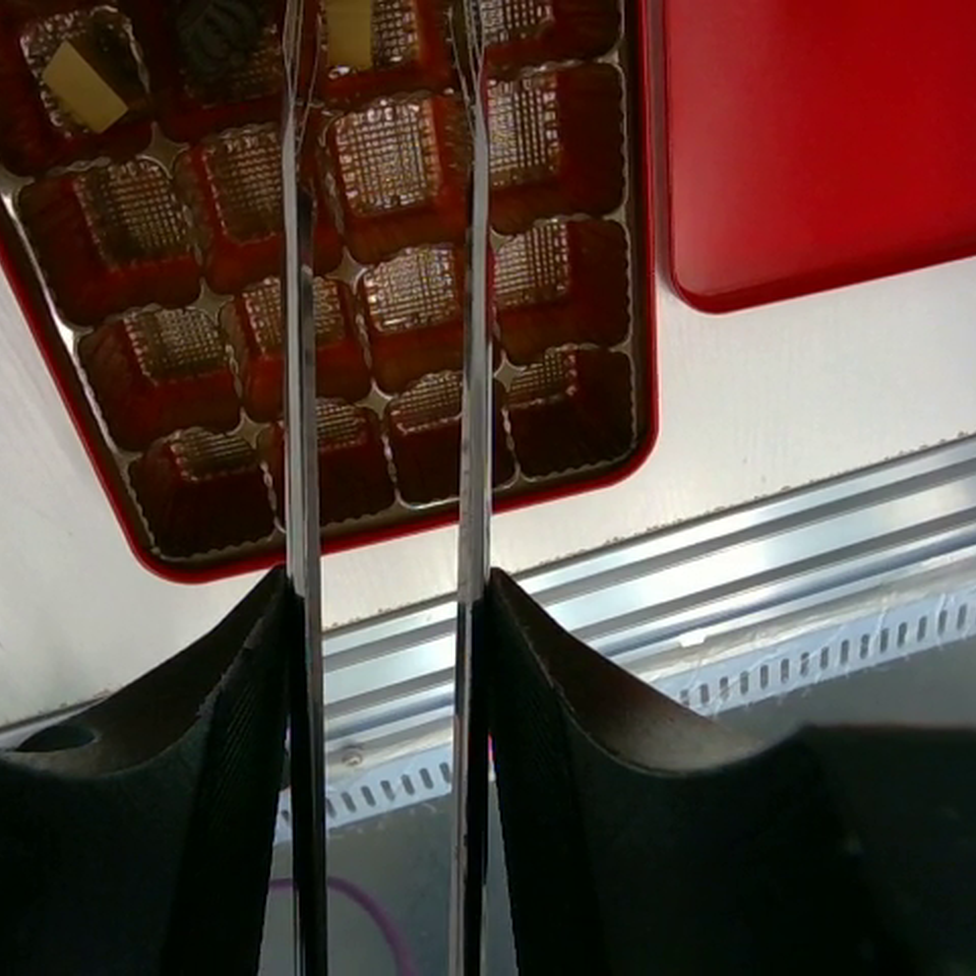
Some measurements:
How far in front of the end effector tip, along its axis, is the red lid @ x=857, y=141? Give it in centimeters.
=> 20cm.
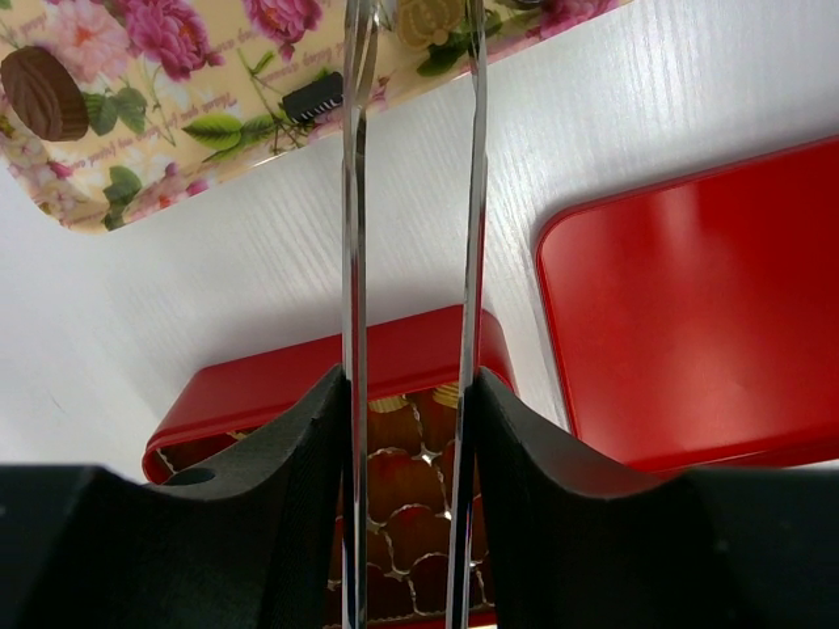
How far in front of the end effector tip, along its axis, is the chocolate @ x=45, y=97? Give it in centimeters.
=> 12cm.
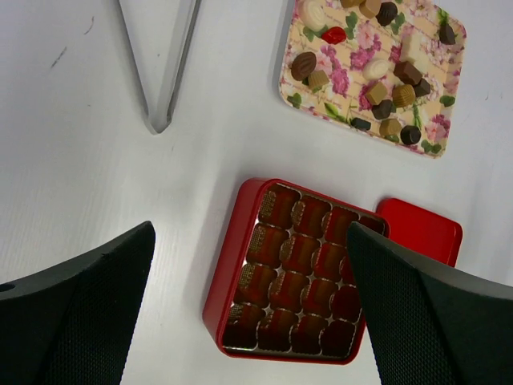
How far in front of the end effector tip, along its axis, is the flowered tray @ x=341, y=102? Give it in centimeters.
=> 27cm.
